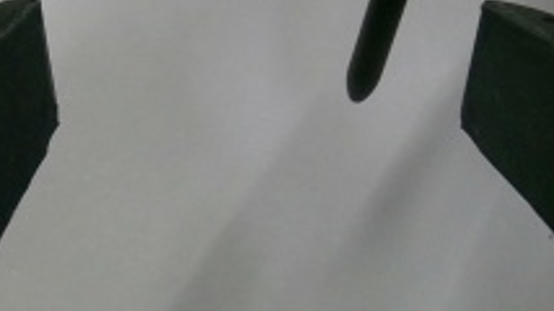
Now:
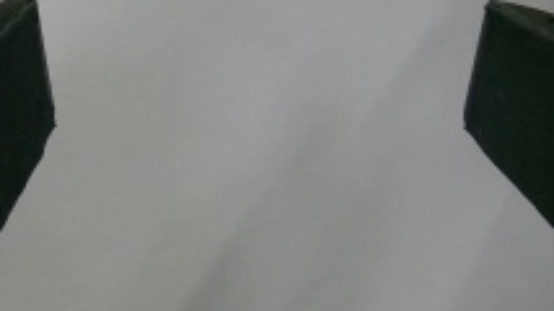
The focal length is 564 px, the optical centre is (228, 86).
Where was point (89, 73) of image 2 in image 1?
hidden
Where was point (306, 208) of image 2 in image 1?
[271, 267]
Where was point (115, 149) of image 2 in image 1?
[64, 202]
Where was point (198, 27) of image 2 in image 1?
[155, 62]
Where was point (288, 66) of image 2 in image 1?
[252, 103]
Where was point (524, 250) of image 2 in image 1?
[511, 310]
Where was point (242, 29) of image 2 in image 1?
[202, 64]
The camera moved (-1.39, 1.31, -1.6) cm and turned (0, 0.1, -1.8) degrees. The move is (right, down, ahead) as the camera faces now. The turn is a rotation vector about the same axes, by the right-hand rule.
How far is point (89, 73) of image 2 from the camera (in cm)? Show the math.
Match in image 1: hidden, so can't triangulate
Estimated depth: about 20.5 cm
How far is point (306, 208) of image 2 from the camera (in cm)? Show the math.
Match in image 1: (271, 267)
Lens distortion: small
With the camera's turn undone = (271, 267) rotated by (0, -0.1, 1.8) degrees = (264, 268)
Shift in y = 268 - 208 = 60 px
Pixels from centre = 268 - 86 = 182 px
Depth = (focal length * move down - pixels from centre * move ahead) / shift = (564 * 1.31 - 182 * (-1.6)) / 60 = (738.84 - (-291.2)) / 60 = 1030.04 / 60 = 17.2 cm
